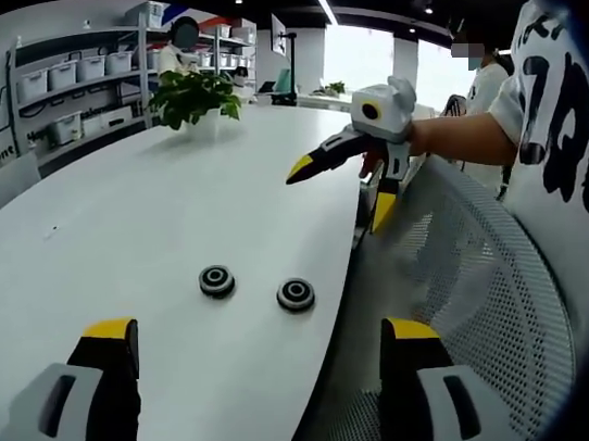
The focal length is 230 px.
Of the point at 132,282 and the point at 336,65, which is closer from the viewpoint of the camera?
the point at 132,282

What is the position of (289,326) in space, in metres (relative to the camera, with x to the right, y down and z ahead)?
(-0.003, 0.119, 0.239)

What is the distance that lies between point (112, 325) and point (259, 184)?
463 millimetres

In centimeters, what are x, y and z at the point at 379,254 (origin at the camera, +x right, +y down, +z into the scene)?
(12.0, 4.8, 30.5)

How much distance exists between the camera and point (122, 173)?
0.560 m

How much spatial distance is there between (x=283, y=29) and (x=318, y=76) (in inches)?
129.24

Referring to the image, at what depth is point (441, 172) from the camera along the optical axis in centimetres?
23.3

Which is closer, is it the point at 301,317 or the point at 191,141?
the point at 301,317

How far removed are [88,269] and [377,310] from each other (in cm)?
42.9

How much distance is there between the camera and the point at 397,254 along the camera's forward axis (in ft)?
0.891

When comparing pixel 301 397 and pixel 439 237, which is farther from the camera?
pixel 439 237

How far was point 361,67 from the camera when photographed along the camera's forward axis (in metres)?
4.176

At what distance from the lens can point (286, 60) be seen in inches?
166.64

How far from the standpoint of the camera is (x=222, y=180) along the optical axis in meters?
0.522

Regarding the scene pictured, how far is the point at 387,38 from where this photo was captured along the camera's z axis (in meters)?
3.643

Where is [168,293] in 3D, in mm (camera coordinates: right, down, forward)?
(-159, 96, 254)

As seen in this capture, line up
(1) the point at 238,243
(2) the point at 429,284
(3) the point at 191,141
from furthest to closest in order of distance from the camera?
1. (3) the point at 191,141
2. (1) the point at 238,243
3. (2) the point at 429,284

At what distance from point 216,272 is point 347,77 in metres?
5.403

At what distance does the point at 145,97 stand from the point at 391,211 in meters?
2.602

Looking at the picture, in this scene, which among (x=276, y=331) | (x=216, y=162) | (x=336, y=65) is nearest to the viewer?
(x=276, y=331)

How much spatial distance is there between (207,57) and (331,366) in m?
3.744

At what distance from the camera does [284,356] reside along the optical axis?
0.682 ft

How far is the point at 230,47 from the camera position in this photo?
3303mm
